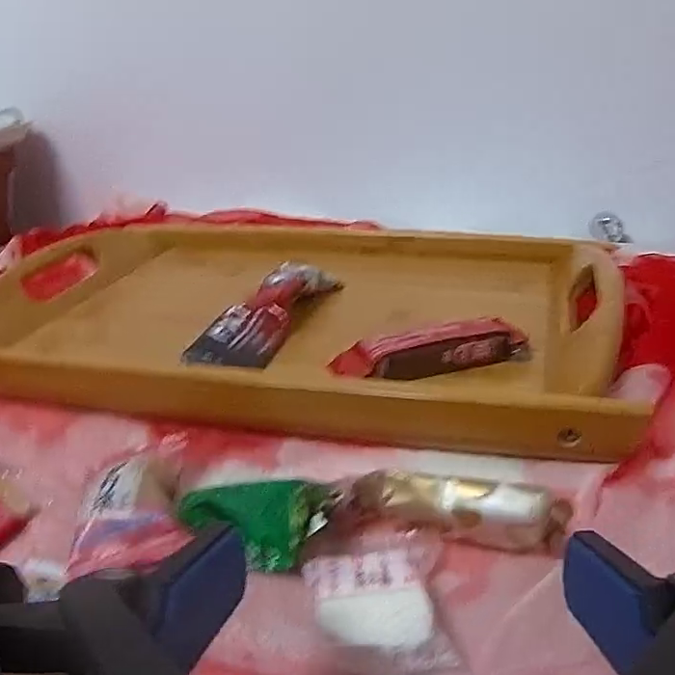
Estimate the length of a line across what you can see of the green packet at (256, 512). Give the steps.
True size ≈ 2.8 cm
Edge pixels: (256, 481), (256, 569)
Size in the image = 569 - 481 = 88 px
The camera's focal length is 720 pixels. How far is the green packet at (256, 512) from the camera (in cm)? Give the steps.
Distance = focal length * true size / size in the image = 720 * 2.8 / 88 = 22.9 cm
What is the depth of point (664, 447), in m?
0.274
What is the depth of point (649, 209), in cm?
67.6
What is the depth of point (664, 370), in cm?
31.6
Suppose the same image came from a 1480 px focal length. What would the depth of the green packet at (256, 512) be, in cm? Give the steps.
Distance = focal length * true size / size in the image = 1480 * 2.8 / 88 = 47.1 cm
